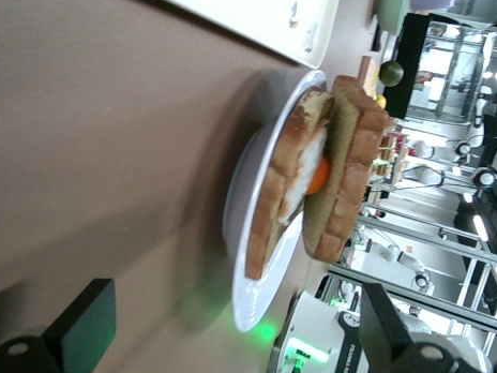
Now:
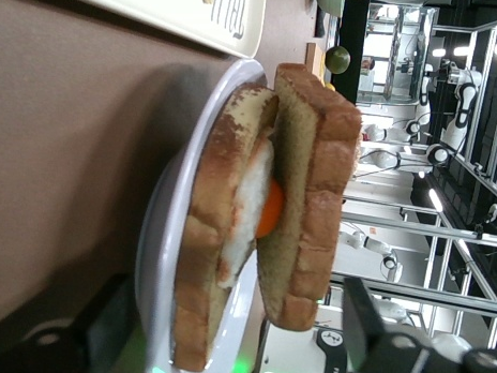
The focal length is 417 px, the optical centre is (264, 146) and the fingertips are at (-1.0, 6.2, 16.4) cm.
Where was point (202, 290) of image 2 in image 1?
[269, 218]
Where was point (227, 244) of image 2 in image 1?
[289, 190]
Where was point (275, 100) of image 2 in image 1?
[332, 100]
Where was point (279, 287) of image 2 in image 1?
[318, 229]
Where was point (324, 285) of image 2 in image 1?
[350, 228]
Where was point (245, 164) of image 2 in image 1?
[308, 138]
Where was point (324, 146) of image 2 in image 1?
[360, 133]
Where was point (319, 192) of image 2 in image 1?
[354, 163]
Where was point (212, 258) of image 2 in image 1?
[278, 198]
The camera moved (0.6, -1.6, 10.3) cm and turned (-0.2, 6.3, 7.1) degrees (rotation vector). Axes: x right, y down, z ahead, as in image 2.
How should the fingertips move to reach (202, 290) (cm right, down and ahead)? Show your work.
In image 1: (269, 218)
Lens distortion: small
Corrected for the turn = (269, 218) rotated by (0.2, -6.3, -7.1) degrees = (232, 218)
Shift in y = 218 - 290 = -72 px
Pixels from centre = 218 - 146 = 72 px
Depth = (focal length · move down - pixels from centre · move ahead) / shift = (417 · (-1.6) - 72 · 10.3) / (-72) = (-667.2 - 741.6) / (-72) = -1408.8 / (-72) = 19.6 cm
Right of the camera = (x - centre x) · depth / focal length = (202 - 264) · 19.6 / 417 = -2.9 cm
Down from the camera = (y - centre y) · depth / focal length = (290 - 146) · 19.6 / 417 = 6.8 cm
Offset = (right, down, depth) - fingertips = (-2.9, 6.8, 19.6) - (-1.0, 6.2, 16.4) = (-1.9, 0.6, 3.2) cm
Would closing now pinch that exact spot? no
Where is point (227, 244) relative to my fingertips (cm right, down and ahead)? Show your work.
In image 1: (289, 190)
Lens distortion: small
Corrected for the turn = (289, 190) rotated by (0.2, -6.3, -7.1) degrees = (248, 188)
Shift in y = 188 - 244 = -56 px
Pixels from centre = 188 - 146 = 42 px
Depth = (focal length · move down - pixels from centre · move ahead) / shift = (417 · (-1.6) - 42 · 10.3) / (-56) = (-667.2 - 432.6) / (-56) = -1099.8 / (-56) = 19.6 cm
Right of the camera = (x - centre x) · depth / focal length = (227 - 264) · 19.6 / 417 = -1.7 cm
Down from the camera = (y - centre y) · depth / focal length = (244 - 146) · 19.6 / 417 = 4.6 cm
Offset = (right, down, depth) - fingertips = (-1.7, 4.6, 19.6) - (-1.0, 6.2, 16.4) = (-0.7, -1.6, 3.2) cm
Would closing now pinch that exact spot? no
